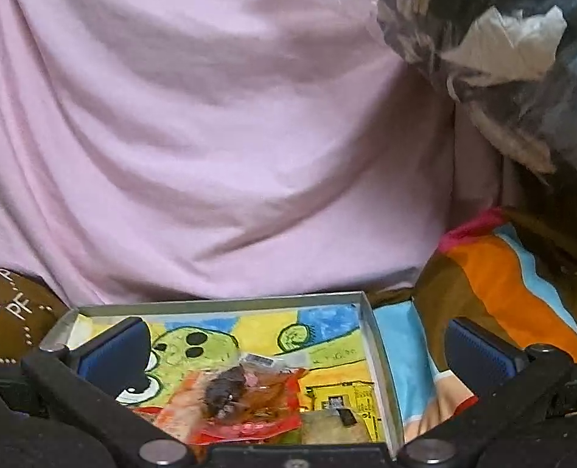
Who is nearer to the camera, the spot at x=433, y=41 or the tan packet at x=328, y=428? Answer: The tan packet at x=328, y=428
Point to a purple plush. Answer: I don't see a purple plush.
Where in the image do you see a colourful cloth, and how far from the camera (in mm)? Answer: x=504, y=279, 398 millimeters
